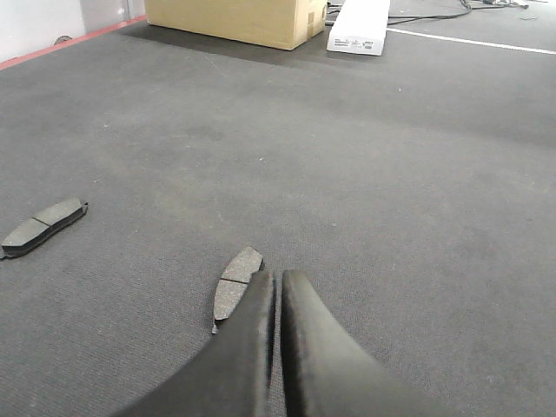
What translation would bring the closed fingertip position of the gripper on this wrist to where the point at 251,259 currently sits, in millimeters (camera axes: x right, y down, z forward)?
(-29, 40, 339)

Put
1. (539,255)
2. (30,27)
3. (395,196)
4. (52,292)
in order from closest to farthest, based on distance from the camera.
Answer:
(52,292)
(539,255)
(395,196)
(30,27)

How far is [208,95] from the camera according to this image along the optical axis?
33.43 inches

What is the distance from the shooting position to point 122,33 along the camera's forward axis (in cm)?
116.9

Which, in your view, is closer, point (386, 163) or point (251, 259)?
point (251, 259)

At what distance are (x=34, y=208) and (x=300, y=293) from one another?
0.53 meters

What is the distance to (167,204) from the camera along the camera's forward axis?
0.55m

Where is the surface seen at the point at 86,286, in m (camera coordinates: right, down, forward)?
(-0.194, 0.093, 0.437)

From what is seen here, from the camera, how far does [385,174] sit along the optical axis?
63.3 cm

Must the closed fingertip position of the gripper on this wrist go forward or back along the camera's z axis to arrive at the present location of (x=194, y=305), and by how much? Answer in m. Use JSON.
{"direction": "forward", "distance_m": 0.302}

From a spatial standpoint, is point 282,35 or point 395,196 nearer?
point 395,196

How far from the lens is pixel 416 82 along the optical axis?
0.96 meters

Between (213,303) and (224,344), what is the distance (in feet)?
1.17

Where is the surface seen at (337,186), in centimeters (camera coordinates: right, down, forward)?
(8.4, -1.1, 60.1)

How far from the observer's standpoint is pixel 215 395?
62 mm

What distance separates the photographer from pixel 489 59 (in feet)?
3.61

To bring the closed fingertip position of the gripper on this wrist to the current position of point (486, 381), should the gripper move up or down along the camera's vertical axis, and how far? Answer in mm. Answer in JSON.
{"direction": "down", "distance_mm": 130}

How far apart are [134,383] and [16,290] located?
17.2cm

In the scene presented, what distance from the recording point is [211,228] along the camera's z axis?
515mm

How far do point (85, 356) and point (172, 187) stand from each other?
0.851 ft

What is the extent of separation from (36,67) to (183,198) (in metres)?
0.62

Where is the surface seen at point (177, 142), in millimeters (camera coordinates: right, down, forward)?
(-161, -84, 687)

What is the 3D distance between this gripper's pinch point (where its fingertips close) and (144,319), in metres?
0.33

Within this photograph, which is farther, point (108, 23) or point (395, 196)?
point (108, 23)

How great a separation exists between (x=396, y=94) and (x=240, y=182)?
465 mm

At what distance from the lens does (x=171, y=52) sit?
3.459 feet

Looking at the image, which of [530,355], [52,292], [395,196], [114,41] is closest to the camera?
[530,355]
